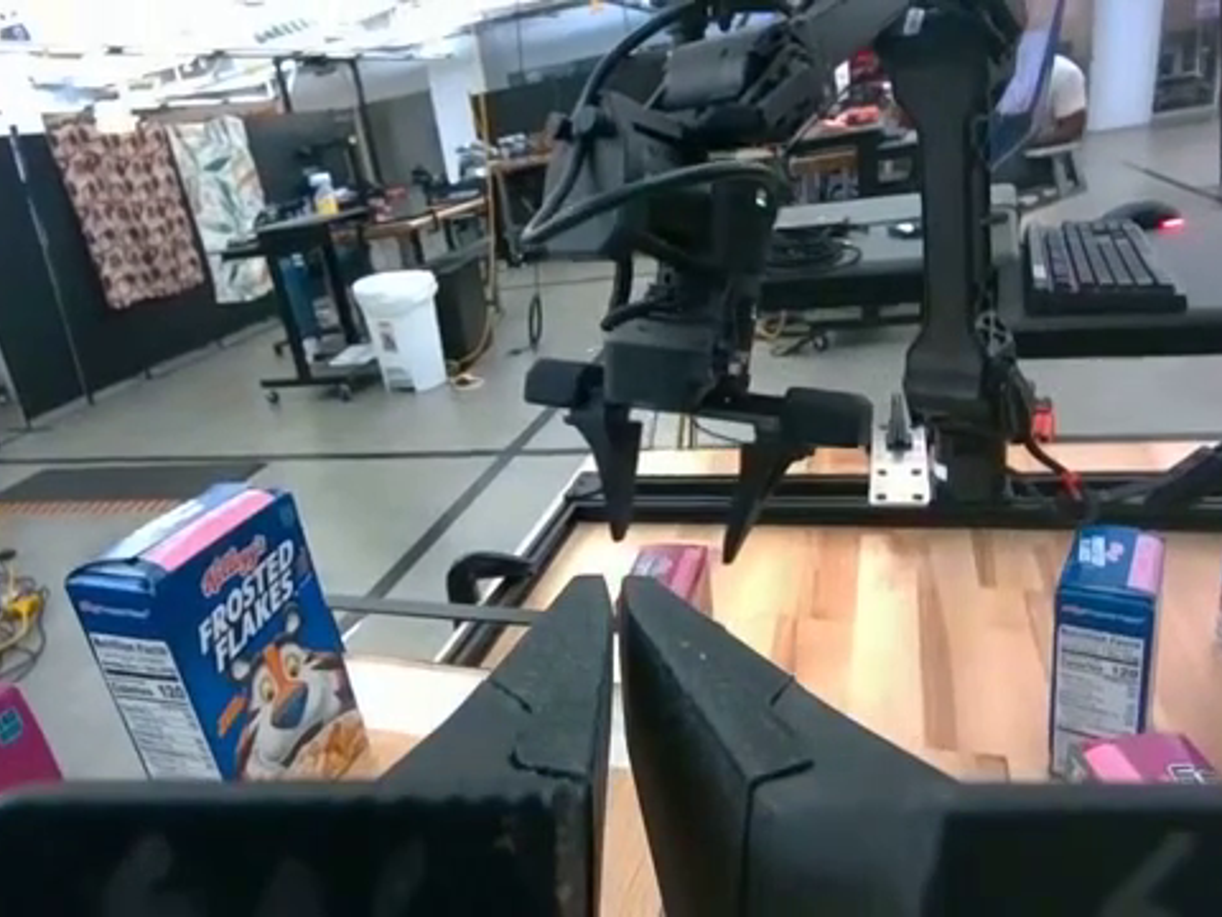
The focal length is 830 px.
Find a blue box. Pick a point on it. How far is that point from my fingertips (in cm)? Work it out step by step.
Where the fingertips would meet: at (616, 611), depth ≈ 11.0 cm
Blue box: at (207, 620), depth ≈ 27.4 cm
Ahead = object depth - fingertip depth = 27.4 - 11.0 = 16.4 cm
Right of the fingertips ≈ -12.1 cm
Down from the fingertips ≈ 3.2 cm
Distance = √(ahead² + right² + down²) = √(16.4² + (-12.1)² + 3.2²) = 20.6 cm
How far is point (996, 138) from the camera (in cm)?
62.3
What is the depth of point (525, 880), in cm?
3.6
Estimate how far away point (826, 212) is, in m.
1.383
